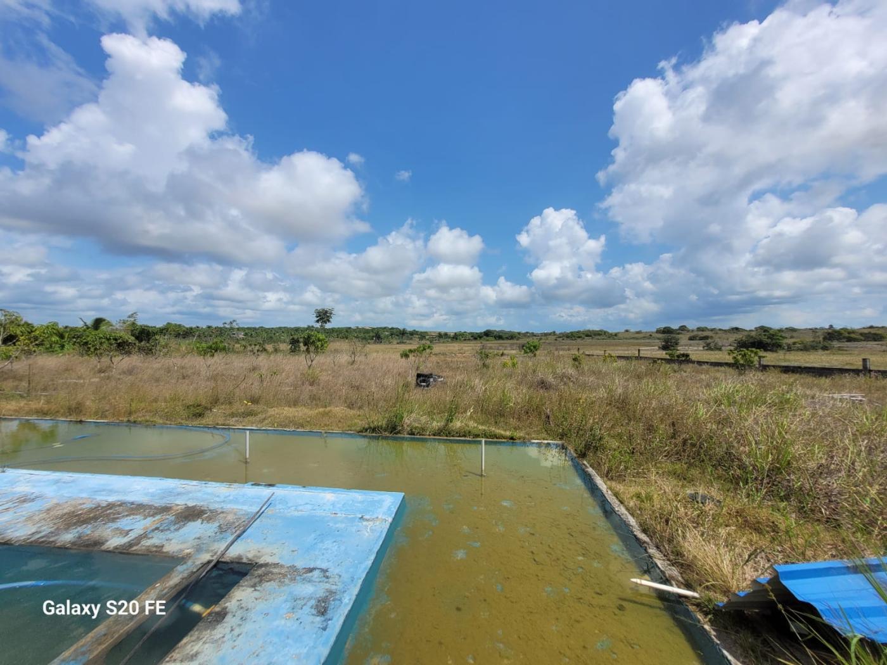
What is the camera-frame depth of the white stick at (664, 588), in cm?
218.0
